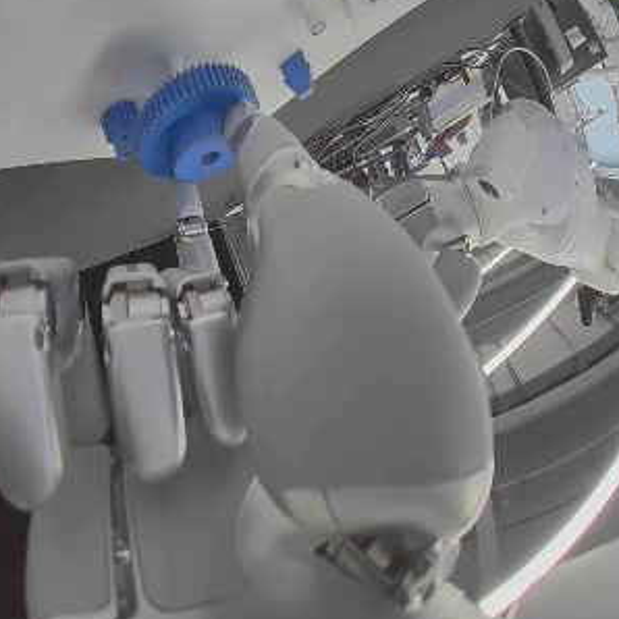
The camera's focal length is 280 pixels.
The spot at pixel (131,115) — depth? Approx. 0.106 m.
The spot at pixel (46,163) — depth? Approx. 0.100 m.
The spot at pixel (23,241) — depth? Approx. 0.155 m.
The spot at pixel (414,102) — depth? Approx. 0.510 m.
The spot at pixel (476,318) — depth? Approx. 4.362 m.
